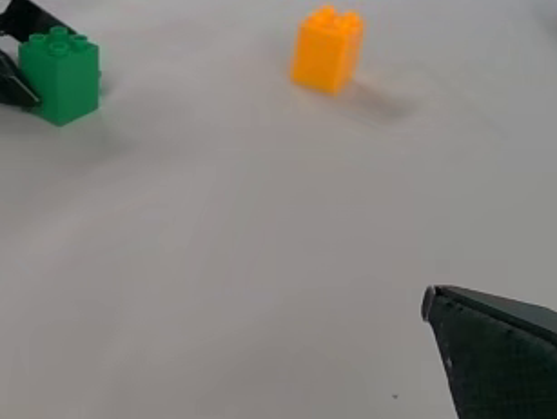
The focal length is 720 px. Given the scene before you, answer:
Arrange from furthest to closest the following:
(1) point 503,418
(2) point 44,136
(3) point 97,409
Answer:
(2) point 44,136 > (3) point 97,409 > (1) point 503,418

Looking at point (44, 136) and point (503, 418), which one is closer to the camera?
point (503, 418)

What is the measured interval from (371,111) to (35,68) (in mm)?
199

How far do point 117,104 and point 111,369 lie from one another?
20.5cm

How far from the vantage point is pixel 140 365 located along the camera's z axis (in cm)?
25.2

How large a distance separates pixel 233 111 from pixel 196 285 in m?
0.16

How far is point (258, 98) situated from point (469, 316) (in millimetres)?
354

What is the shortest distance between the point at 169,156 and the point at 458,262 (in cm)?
14.9

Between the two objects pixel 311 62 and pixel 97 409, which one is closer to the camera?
pixel 97 409

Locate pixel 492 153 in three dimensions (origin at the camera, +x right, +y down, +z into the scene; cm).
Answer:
(11.6, -3.1, 42.6)

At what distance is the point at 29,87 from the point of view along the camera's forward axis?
1.231 ft

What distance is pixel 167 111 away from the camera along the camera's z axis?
414 millimetres

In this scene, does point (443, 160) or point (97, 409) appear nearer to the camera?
point (97, 409)

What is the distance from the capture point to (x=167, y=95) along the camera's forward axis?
0.43 meters

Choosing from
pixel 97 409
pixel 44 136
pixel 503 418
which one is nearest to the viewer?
pixel 503 418

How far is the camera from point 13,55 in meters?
0.44

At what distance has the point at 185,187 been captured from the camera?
35.3cm

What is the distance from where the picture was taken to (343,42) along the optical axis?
44.7 cm

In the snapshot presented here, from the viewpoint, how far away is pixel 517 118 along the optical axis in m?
0.47

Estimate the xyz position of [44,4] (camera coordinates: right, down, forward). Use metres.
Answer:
(-0.171, -0.152, 0.515)

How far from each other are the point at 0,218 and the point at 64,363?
9.6cm

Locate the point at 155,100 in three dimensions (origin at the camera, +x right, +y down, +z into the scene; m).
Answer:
(-0.073, -0.065, 0.422)

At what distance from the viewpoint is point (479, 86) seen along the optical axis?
501 mm
